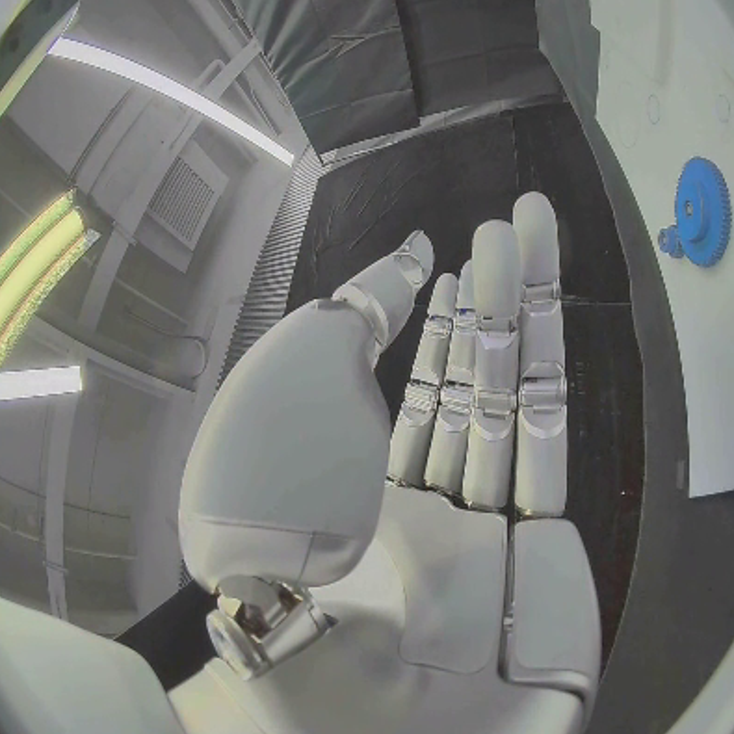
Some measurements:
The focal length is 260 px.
1. Depth reading at the spot at 348,268?
1: 39.8 in
2: 25.7 in
1
2. How far back from the lens is the spot at 374,209?
1: 20.2 in
2: 40.4 in
2
3. How far off is the spot at 183,350 from whoever took this picture?
1: 12.9 in
2: 57.9 in
3: 27.3 in
4: 6.1 in
2
4. Quick one: the spot at 398,348 nearer the lens than the spot at 391,119?
1: Yes
2: No
1
5. Does the spot at 196,316 sit beyond the 140 in mark from the camera?
1: No
2: Yes
1
6. distance from the spot at 374,209 to the spot at 348,268?
1: 10.1 in
2: 3.5 in
3: 5.9 in
1
7. The spot at 398,348 is how far from the spot at 270,294?
1: 129.6 in
2: 263.4 in
3: 31.3 in
4: 63.7 in
3
